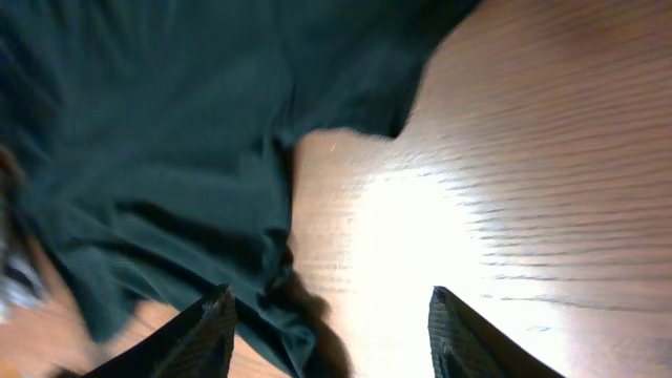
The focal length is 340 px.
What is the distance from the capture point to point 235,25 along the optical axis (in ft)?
0.714

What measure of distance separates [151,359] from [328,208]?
0.594 ft

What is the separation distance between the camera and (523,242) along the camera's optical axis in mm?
186

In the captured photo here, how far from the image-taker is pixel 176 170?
0.956 feet

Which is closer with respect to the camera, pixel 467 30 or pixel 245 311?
pixel 467 30

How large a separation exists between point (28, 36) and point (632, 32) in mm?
456

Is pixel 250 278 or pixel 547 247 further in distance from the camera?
pixel 250 278

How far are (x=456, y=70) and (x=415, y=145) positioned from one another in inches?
1.76

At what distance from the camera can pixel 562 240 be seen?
178 millimetres

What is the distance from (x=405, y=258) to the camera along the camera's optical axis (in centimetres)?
22.3

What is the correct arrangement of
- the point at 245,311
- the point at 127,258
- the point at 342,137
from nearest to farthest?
the point at 342,137 < the point at 245,311 < the point at 127,258

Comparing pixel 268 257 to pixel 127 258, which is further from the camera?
pixel 127 258

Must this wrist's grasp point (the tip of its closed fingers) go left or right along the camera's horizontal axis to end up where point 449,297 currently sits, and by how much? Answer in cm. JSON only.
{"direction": "right", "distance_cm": 3.0}

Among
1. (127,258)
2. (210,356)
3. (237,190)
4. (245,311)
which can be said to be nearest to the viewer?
(210,356)

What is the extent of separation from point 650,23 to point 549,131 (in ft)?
0.173

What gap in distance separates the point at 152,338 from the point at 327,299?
21.2cm

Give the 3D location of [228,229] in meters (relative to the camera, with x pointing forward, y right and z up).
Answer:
(0.282, -0.087, -0.035)

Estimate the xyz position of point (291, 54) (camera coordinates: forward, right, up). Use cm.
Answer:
(20.4, -2.5, 8.0)

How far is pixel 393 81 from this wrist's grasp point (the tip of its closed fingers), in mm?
129

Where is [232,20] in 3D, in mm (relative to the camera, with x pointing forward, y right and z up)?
(217, -64, 107)

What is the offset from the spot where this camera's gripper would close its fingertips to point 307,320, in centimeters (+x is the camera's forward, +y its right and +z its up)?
(18.3, -2.1, -7.4)

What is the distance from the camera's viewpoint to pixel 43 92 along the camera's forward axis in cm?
34.1

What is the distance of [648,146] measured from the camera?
0.149 meters

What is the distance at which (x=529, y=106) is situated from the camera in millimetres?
164

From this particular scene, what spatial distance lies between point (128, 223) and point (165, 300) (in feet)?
0.286

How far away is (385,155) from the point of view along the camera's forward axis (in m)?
0.205

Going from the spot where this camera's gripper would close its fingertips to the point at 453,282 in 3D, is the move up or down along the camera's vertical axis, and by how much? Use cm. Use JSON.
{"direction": "down", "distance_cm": 2.5}
